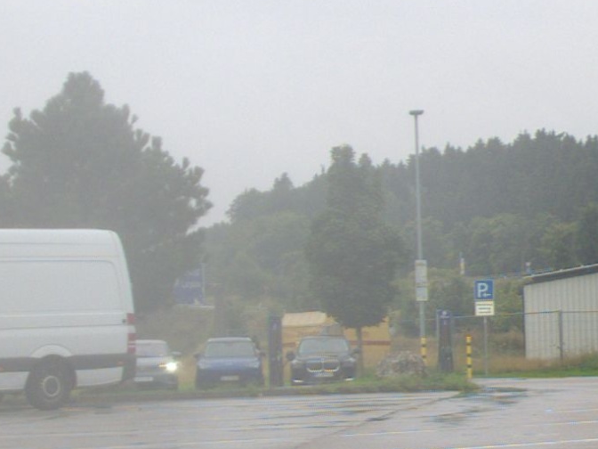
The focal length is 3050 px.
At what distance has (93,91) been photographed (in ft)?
171

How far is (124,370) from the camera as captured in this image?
44080 mm

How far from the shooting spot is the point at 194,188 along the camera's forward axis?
52.2m

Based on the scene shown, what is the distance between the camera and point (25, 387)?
43147 mm

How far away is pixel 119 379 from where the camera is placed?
44.1m
